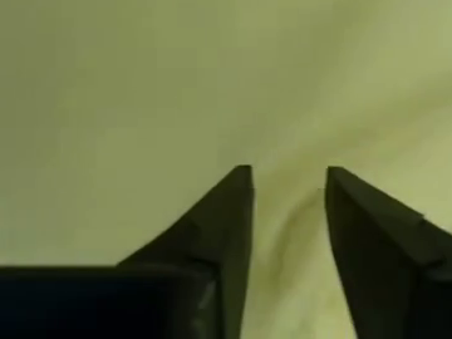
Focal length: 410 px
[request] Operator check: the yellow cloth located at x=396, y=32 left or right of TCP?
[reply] right
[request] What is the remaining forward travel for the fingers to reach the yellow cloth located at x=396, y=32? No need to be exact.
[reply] 5 centimeters
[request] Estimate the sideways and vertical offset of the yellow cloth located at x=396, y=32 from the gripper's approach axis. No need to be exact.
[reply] 4 centimeters right and 3 centimeters up
